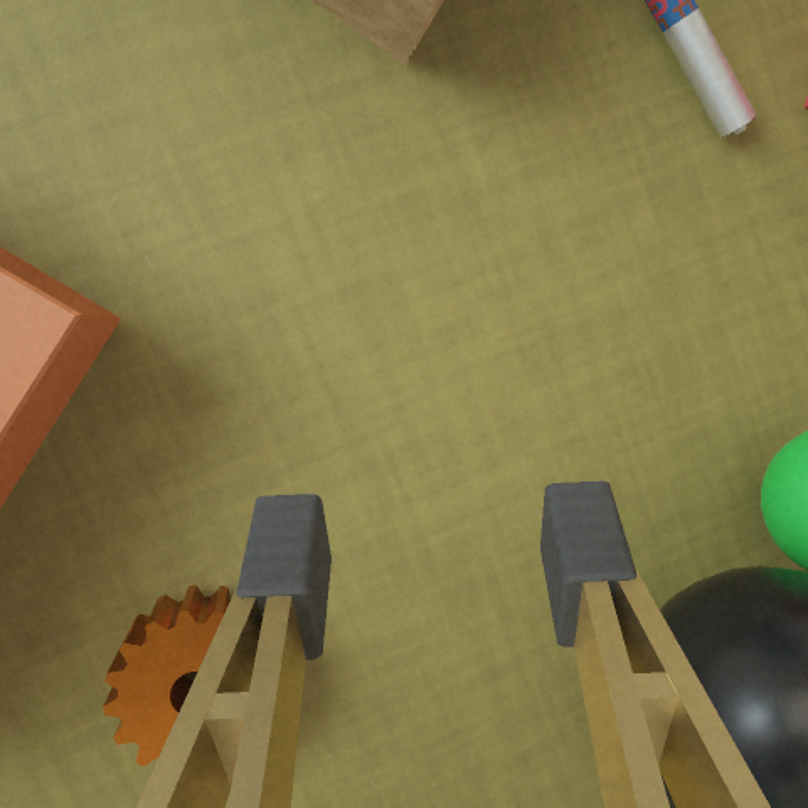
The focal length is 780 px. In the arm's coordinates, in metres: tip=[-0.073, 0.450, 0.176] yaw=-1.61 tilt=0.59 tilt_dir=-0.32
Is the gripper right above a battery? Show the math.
Battery: at (704, 64)
Where the gripper would land: (357, 428)
Offset right in the image ≈ 0.094 m
Offset up in the image ≈ 0.093 m
Image right, in the arm's axes = (cos(yaw), sin(yaw)) = (cos(-1.61), sin(-1.61)) = (-0.039, -0.999)
Image up, in the arm's axes = (-sin(yaw), cos(yaw)) = (0.999, -0.039)
Move = offset right * image right + offset up * image up = 0.094 * (-0.039, -0.999) + 0.093 * (0.999, -0.039) = (0.089, -0.098) m
Target = tip + move = (-0.073, 0.450) + (0.089, -0.098) = (0.016, 0.352) m
Length of the move = sqrt(0.089^2 + (-0.098)^2) = 0.132 m
Lined up (within 0.02 m)? 0.132 >= 0.02, so no
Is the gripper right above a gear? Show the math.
Gear: at (159, 667)
Where the gripper would land: (357, 428)
Offset right in the image ≈ -0.051 m
Offset up in the image ≈ -0.050 m
Image right, in the arm's axes = (cos(yaw), sin(yaw)) = (cos(-1.61), sin(-1.61)) = (-0.039, -0.999)
Image up, in the arm's axes = (-sin(yaw), cos(yaw)) = (0.999, -0.039)
Move = offset right * image right + offset up * image up = -0.051 * (-0.039, -0.999) + (-0.050) * (0.999, -0.039) = (-0.048, 0.053) m
Target = tip + move = (-0.073, 0.450) + (-0.048, 0.053) = (-0.121, 0.503) m
Length of the move = sqrt((-0.048)^2 + 0.053^2) = 0.072 m
Lined up (within 0.02 m)? 0.072 >= 0.02, so no
